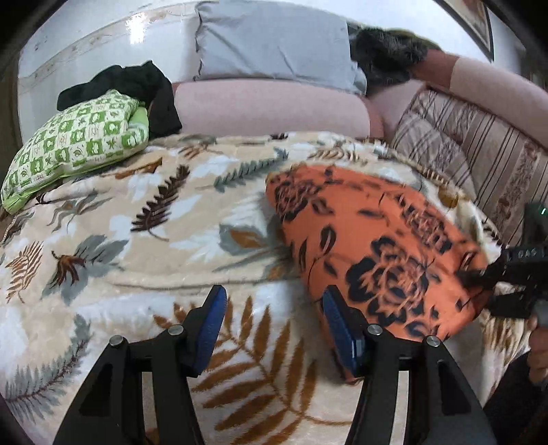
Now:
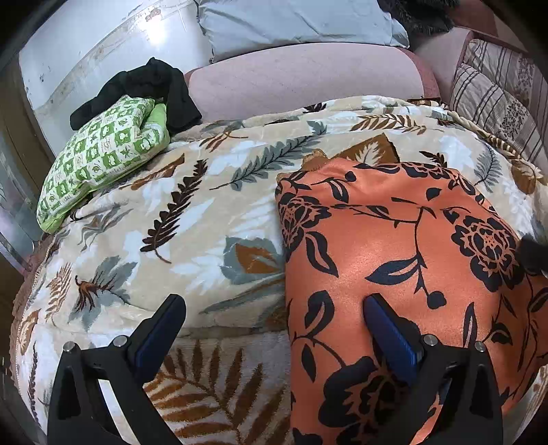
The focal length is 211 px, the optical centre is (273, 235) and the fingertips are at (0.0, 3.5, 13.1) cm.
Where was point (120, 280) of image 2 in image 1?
[109, 255]
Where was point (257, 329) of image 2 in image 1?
[260, 281]
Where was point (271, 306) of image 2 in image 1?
[268, 266]
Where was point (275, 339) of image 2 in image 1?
[276, 286]
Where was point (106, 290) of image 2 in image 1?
[96, 261]
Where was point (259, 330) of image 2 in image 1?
[261, 282]
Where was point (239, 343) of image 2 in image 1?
[247, 293]
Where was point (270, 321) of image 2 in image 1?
[270, 275]
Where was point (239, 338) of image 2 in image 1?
[247, 289]
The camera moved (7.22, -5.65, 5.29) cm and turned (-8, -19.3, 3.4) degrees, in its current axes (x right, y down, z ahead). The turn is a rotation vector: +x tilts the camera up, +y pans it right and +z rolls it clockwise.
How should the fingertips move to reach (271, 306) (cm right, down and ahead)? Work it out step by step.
Same point in image 1: (268, 266)
Lens distortion: small
With the camera's turn undone = (268, 266) rotated by (8, 19.3, -3.4) degrees = (342, 235)
Disparity in x = 342 − 271 = 71 px
Pixels from centre = 342 − 273 = 69 px
Depth = (focal length × move right − pixels from centre × move ahead) / disparity = (211 × 7.22 − 69 × 5.29) / 71 = (1523.42 − 365.01) / 71 = 1158.41 / 71 = 16.3 cm
Right of the camera ≈ -0.1 cm
Down from the camera ≈ 5.7 cm
From the fingertips = (right, down, depth) − fingertips = (-0.1, 5.7, 16.3) − (0.0, 3.5, 13.1) = (-0.1, 2.2, 3.2) cm
Between the fingers? no
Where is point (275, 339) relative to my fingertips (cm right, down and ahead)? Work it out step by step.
Same point in image 1: (276, 286)
Lens distortion: too large to triangulate
Estimated depth ≈ 14.4 cm
Right of the camera ≈ 0.2 cm
Down from the camera ≈ 7.8 cm
From the fingertips = (right, down, depth) − fingertips = (0.2, 7.8, 14.4) − (0.0, 3.5, 13.1) = (0.2, 4.3, 1.3) cm
Between the fingers? no
